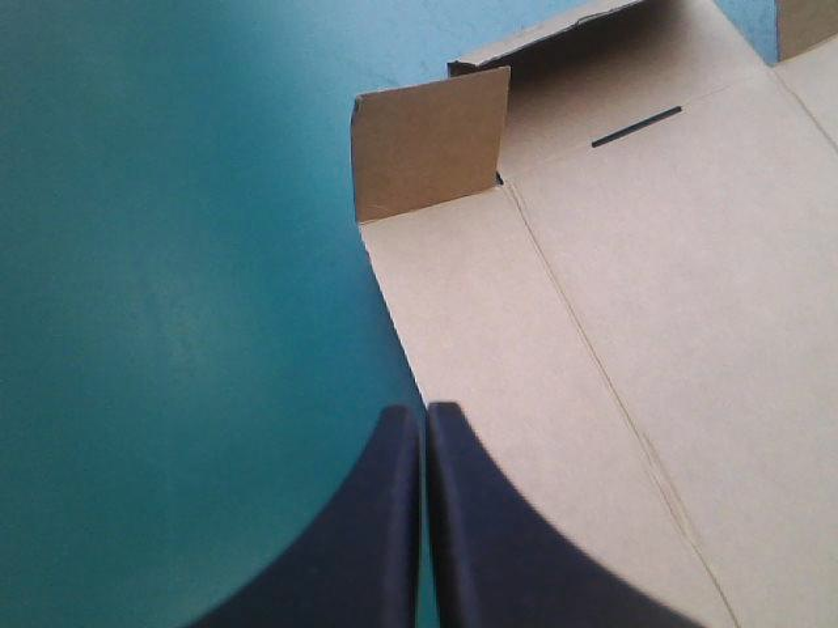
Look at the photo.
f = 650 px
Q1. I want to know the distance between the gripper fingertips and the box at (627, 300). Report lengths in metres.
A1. 0.276

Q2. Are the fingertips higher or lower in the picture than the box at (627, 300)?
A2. lower

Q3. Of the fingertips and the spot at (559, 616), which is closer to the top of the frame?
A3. the fingertips

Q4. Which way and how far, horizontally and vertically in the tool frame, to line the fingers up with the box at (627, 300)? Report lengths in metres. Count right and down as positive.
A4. (0.122, 0.068)

